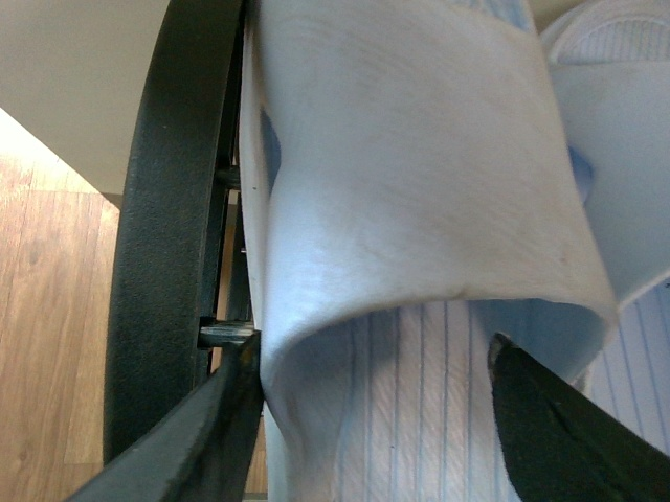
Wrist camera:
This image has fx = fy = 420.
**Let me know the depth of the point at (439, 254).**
2.8 in

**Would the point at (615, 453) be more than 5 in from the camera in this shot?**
no

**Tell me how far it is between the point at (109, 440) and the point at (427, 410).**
3.1 in

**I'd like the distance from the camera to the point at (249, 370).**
3.4 in

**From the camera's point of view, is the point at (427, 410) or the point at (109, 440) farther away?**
the point at (427, 410)

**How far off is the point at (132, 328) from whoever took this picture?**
3.1 in

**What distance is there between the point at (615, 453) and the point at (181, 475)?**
2.6 in

